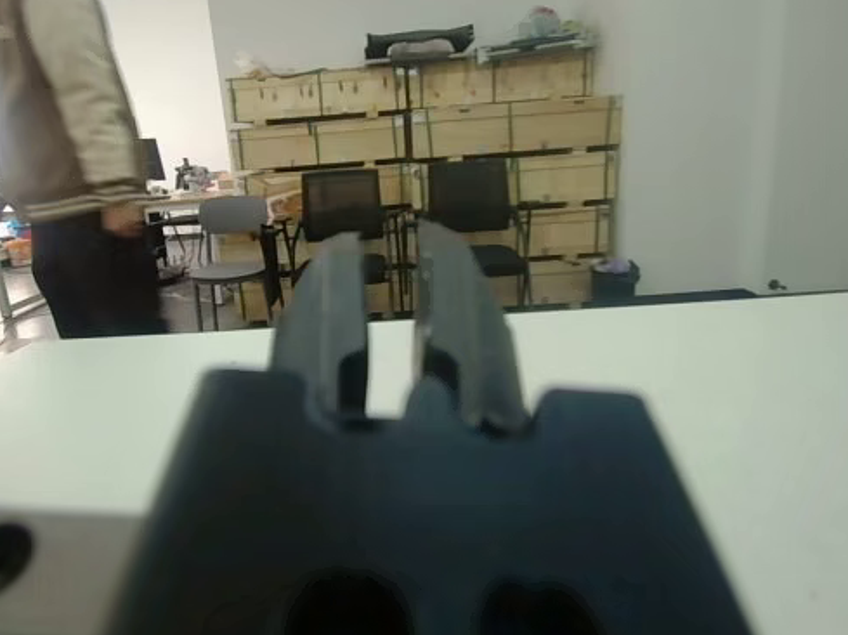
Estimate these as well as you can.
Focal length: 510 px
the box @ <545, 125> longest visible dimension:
0.5 m
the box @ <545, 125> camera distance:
2.7 m
